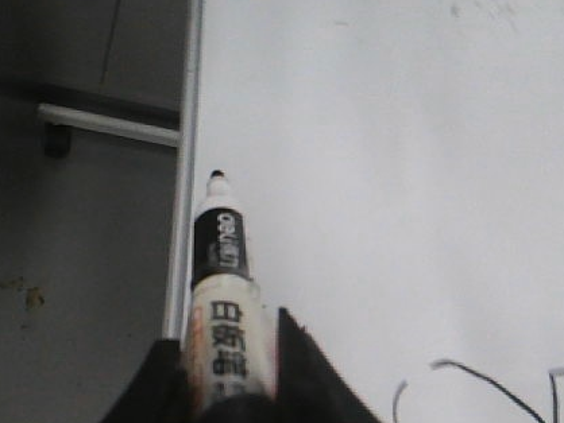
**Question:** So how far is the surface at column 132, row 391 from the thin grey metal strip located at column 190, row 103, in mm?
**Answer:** 469 mm

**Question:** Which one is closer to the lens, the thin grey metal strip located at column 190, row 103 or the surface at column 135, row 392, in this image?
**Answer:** the surface at column 135, row 392

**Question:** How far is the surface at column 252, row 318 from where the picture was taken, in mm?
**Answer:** 128 mm

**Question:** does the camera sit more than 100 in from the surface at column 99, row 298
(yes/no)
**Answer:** no

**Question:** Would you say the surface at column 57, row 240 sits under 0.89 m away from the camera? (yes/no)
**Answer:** no

